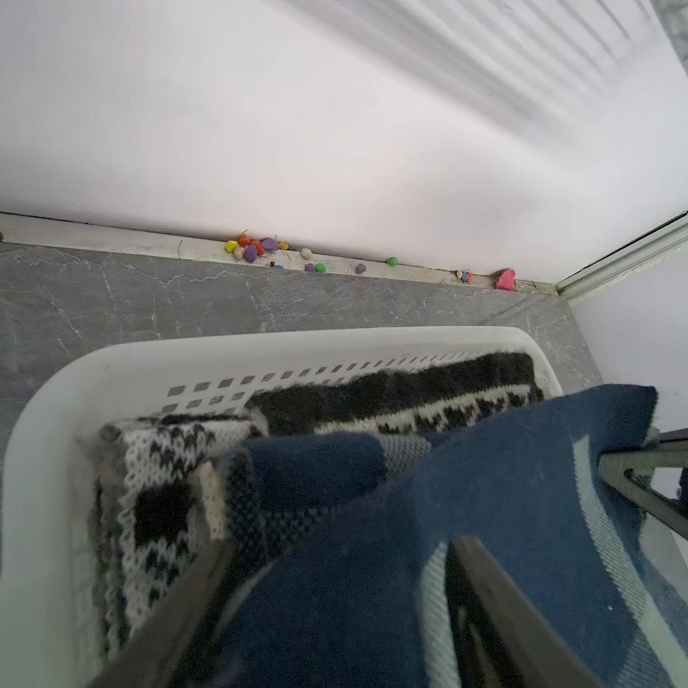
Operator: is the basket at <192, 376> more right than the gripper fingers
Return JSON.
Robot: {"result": false}
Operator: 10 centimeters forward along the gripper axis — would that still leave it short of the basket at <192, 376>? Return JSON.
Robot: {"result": false}
